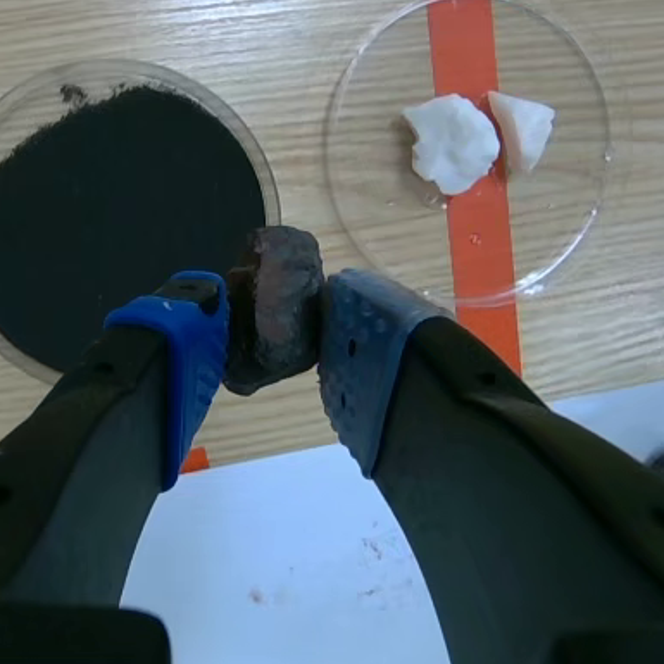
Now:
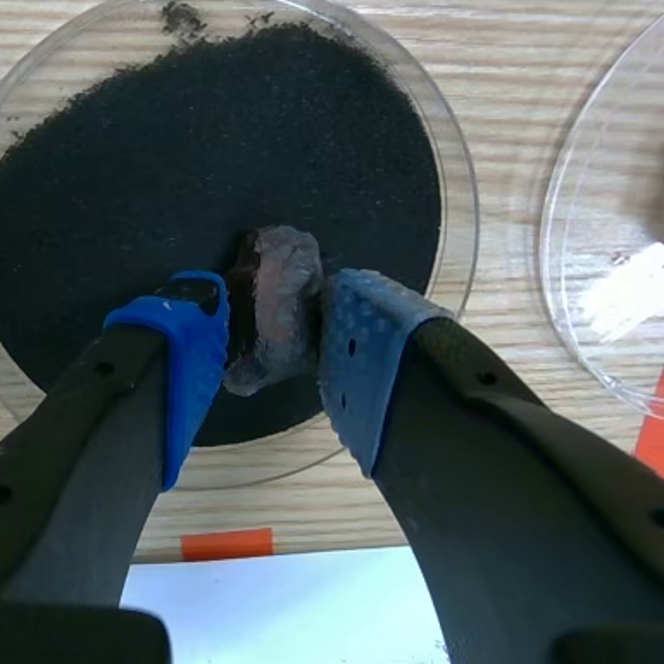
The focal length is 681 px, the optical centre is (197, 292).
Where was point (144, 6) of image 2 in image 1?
[49, 87]
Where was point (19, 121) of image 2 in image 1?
out of view
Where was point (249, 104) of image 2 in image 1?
[121, 135]
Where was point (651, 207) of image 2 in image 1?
[398, 164]
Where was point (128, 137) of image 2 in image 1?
[51, 166]
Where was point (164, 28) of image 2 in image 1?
[63, 100]
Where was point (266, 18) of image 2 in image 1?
[121, 85]
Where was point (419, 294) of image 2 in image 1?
hidden
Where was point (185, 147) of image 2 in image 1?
[87, 167]
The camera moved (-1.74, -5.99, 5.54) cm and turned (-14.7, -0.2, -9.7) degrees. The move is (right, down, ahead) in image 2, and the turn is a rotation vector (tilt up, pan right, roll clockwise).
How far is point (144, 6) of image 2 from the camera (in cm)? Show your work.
In image 1: (49, 87)
Lens distortion: small
With the camera's turn undone = (49, 87) rotated by (14.7, 0.2, 9.7) degrees = (90, -150)
Shift in y = -150 - 6 = -156 px
Pixels from centre = -150 - 292 = -442 px
Depth = (focal length · move down - pixels from centre · move ahead) / shift = (681 · (-5.99) - (-442) · 5.54) / (-156) = (-4079.19 - (-2448.68)) / (-156) = -1630.51 / (-156) = 10.5 cm
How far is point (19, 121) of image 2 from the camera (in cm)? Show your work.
In image 1: out of view, so can't triangulate
Depth ≈ 11.2 cm
